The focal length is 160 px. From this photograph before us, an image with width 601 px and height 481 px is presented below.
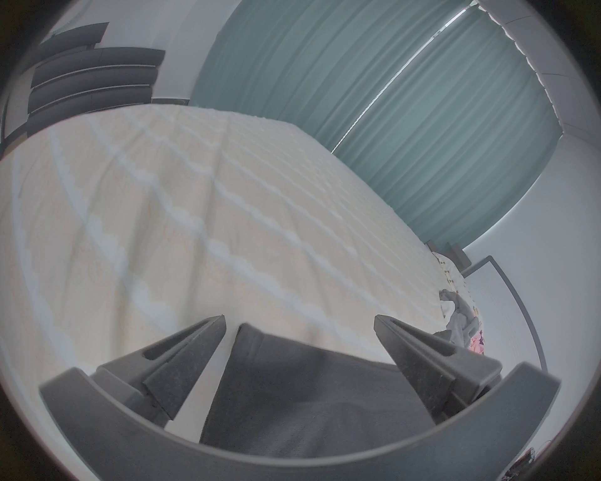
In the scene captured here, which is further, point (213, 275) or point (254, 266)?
point (254, 266)

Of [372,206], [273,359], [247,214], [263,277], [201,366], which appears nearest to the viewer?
[201,366]

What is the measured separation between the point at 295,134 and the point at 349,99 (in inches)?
30.11

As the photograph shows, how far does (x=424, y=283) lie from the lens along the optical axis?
0.491 meters

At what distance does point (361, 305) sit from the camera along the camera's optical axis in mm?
215

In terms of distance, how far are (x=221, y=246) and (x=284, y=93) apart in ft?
5.331

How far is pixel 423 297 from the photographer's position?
40.0 cm

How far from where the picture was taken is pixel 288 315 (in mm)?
145

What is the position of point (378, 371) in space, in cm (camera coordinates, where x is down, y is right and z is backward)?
(14.8, 8.9, -14.2)

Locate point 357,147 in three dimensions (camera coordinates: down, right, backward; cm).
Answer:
(-78.0, 47.8, -120.4)

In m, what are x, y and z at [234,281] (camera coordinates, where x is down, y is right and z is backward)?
(0.036, -0.058, -0.135)

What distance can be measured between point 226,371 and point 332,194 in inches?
16.89

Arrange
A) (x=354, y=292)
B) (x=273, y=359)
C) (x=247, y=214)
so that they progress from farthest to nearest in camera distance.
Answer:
(x=354, y=292), (x=247, y=214), (x=273, y=359)

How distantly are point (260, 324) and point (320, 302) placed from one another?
3.01 inches

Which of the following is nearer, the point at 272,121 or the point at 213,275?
the point at 213,275

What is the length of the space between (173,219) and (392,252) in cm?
51.1

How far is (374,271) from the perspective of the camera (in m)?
0.302

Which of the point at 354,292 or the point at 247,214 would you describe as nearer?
the point at 247,214

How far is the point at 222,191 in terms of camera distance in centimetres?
19.6

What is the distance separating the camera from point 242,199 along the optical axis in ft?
0.686

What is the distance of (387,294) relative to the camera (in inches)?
11.06

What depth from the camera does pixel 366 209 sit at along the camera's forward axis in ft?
1.844

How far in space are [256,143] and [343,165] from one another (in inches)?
29.61
